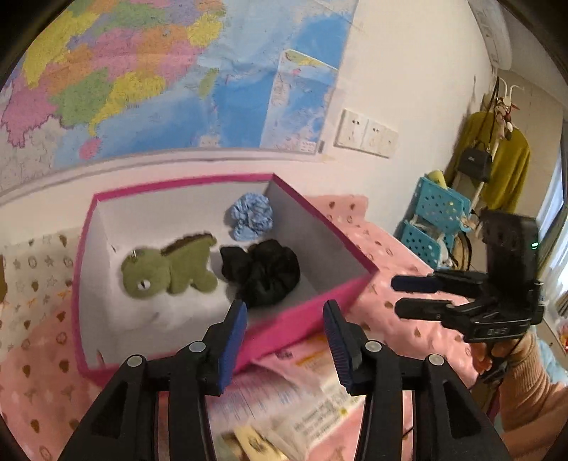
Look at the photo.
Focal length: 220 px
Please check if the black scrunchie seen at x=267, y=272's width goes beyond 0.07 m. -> Yes
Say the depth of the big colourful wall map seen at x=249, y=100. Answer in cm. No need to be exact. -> 27 cm
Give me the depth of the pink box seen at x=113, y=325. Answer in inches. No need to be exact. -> 7 in
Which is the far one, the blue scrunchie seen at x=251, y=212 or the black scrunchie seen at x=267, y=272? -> The blue scrunchie
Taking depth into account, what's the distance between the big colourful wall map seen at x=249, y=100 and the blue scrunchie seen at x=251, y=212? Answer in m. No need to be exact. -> 0.18 m
